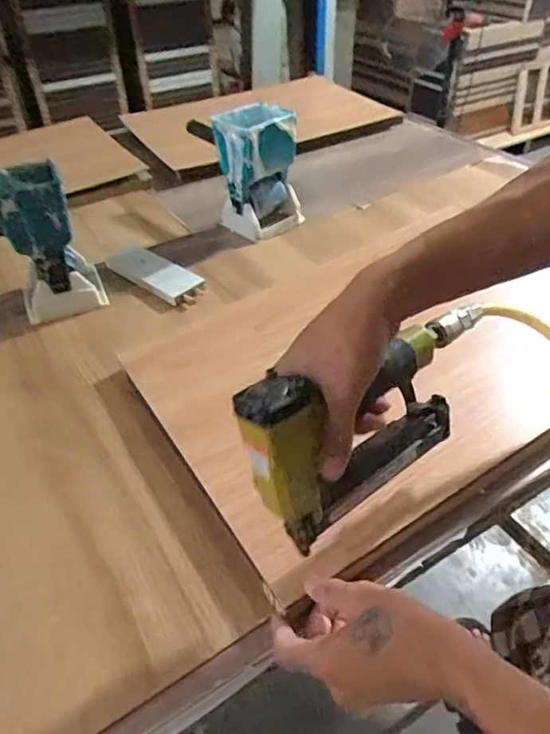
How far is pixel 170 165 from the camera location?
1.02 m

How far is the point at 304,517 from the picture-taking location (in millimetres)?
373

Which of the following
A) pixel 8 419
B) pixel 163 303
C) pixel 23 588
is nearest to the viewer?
pixel 23 588

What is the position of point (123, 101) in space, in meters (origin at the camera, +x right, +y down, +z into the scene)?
(-0.657, -1.152, 2.328)

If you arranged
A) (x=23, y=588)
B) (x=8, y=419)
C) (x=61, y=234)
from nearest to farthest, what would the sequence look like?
(x=23, y=588), (x=8, y=419), (x=61, y=234)

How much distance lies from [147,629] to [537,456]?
388mm

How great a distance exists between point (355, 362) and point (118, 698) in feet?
0.97

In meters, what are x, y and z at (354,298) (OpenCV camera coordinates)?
(0.051, -0.044, 0.345)

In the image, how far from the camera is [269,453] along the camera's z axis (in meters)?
0.34

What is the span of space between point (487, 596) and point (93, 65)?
222.9cm

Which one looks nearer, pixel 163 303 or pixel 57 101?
pixel 163 303

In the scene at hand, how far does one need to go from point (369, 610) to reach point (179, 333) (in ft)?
1.38

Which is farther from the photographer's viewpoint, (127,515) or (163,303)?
(163,303)

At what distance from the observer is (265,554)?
44.2 cm

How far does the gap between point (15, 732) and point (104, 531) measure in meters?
0.16

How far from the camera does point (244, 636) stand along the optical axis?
42.1cm

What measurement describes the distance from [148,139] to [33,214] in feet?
2.03

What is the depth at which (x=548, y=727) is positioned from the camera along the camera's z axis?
27.8cm

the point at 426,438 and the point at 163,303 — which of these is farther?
the point at 163,303

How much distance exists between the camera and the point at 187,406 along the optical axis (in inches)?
22.56

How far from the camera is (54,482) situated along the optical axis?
53.4 cm

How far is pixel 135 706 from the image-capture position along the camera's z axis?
385mm

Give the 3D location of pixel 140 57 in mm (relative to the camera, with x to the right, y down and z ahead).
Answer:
(-533, -1226, 2125)
